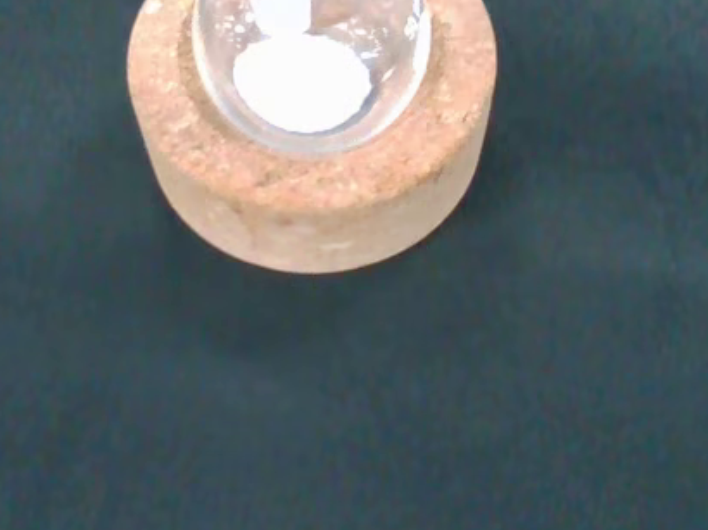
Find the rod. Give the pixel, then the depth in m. Not in view
